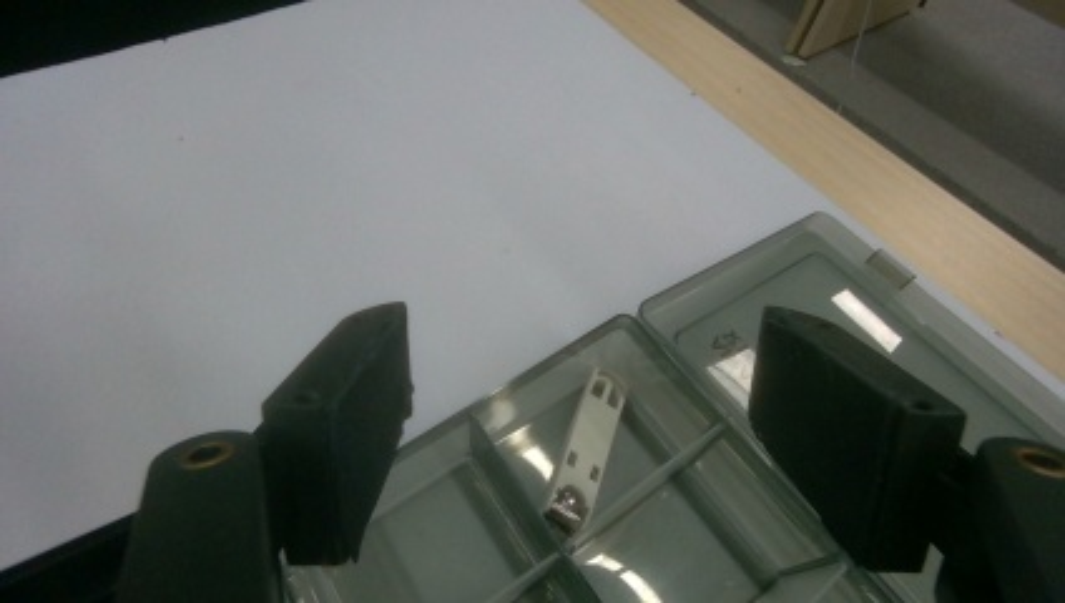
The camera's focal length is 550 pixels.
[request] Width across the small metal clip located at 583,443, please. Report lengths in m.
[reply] 0.013 meters
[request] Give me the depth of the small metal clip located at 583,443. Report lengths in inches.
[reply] 7.1 inches
